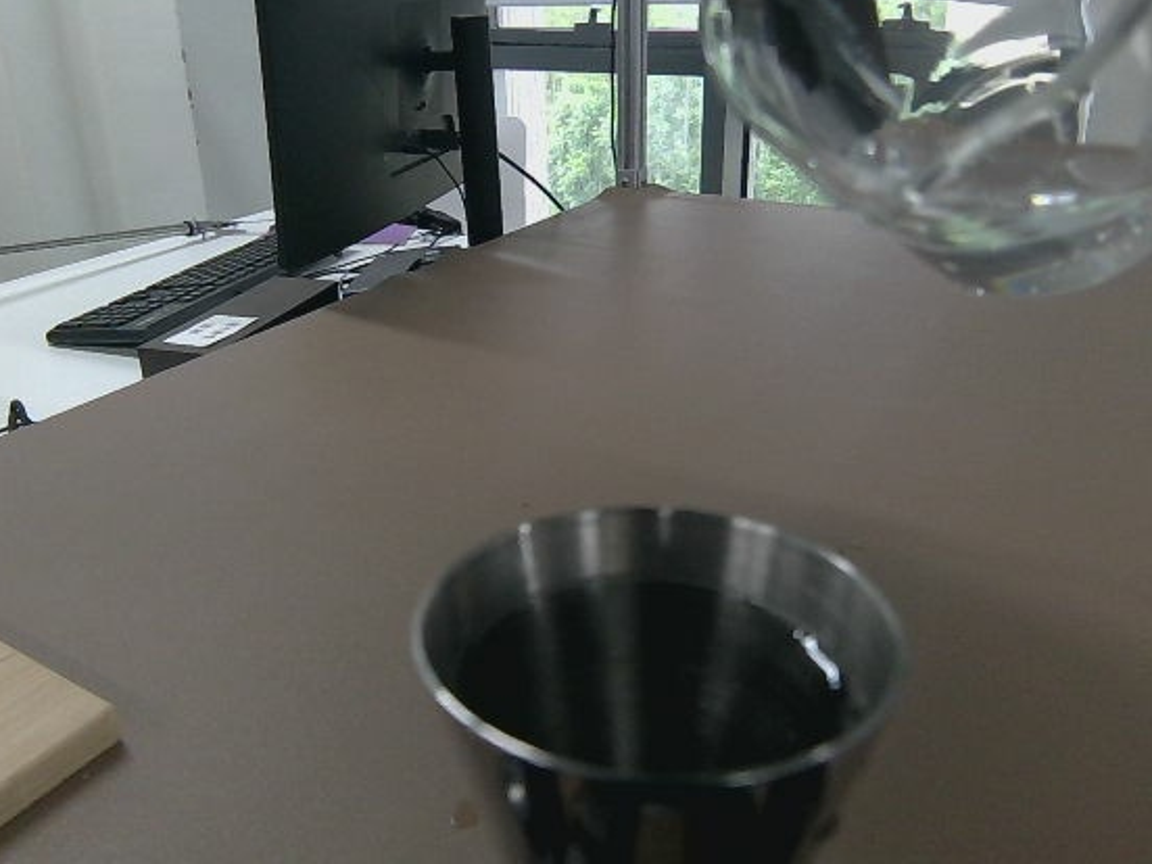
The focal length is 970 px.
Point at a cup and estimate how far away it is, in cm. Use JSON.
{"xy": [668, 681], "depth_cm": 11.1}
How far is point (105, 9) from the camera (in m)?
2.22
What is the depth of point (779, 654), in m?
0.11
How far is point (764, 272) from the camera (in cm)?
94.8
